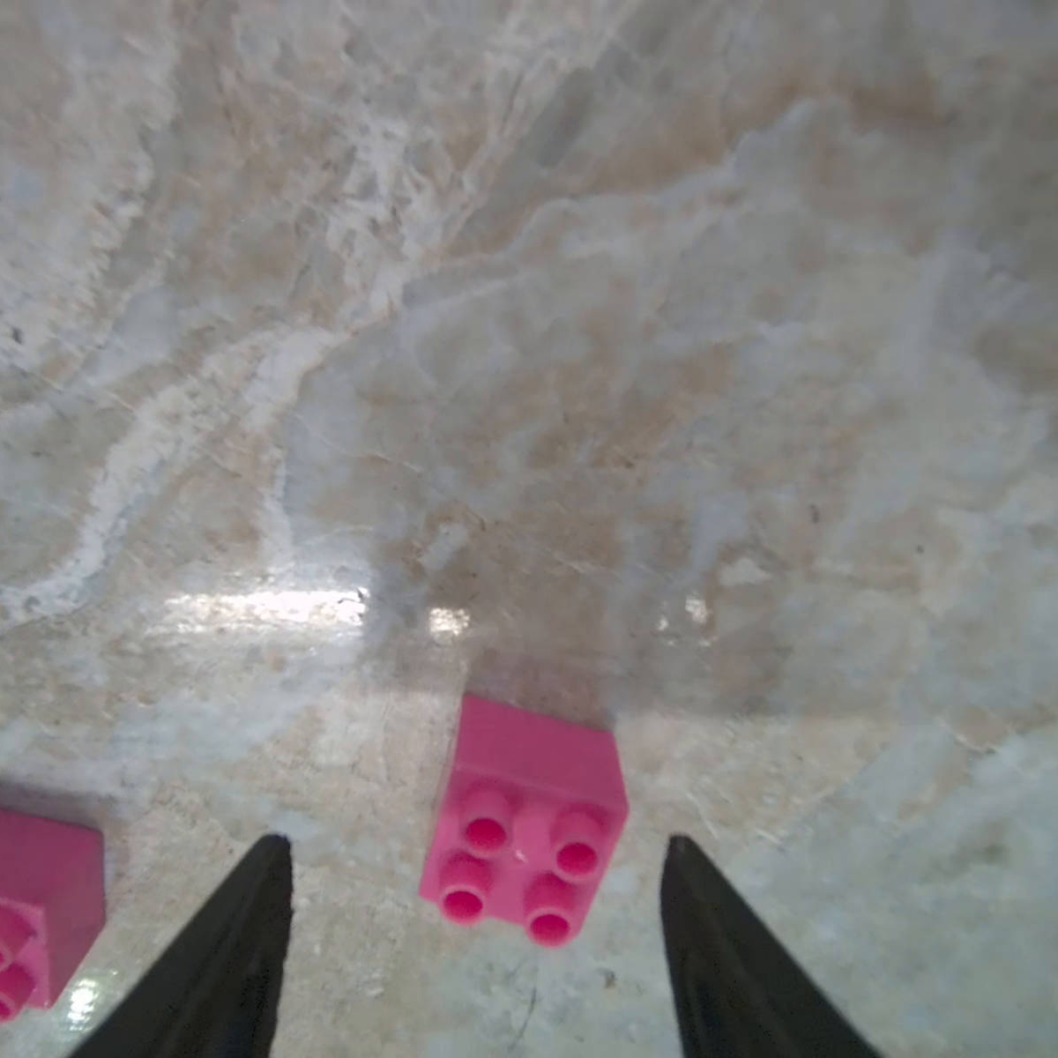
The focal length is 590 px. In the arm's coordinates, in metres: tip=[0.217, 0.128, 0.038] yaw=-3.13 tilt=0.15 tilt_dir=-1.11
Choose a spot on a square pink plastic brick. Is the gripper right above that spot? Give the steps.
Square pink plastic brick: pixel (532, 802)
Where the gripper would land: (494, 837)
Offset right in the image ~ 0.006 m
Offset up in the image ~ 0.004 m
Image right, in the arm's axes = (cos(yaw), sin(yaw)) = (cos(-3.13), sin(-3.13)) = (-1.000, -0.012)
Image up, in the arm's axes = (-sin(yaw), cos(yaw)) = (0.012, -1.000)
Move = offset right * image right + offset up * image up = 0.006 * (-1.000, -0.012) + 0.004 * (0.012, -1.000) = (-0.006, -0.004) m
New position = tip + move = (0.217, 0.128) + (-0.006, -0.004) = (0.211, 0.124) m
Distance to move = sqrt((-0.006)**2 + (-0.004)**2) = 0.007 m
Lined up (within 0.02 m)? 0.007 < 0.02, so yes
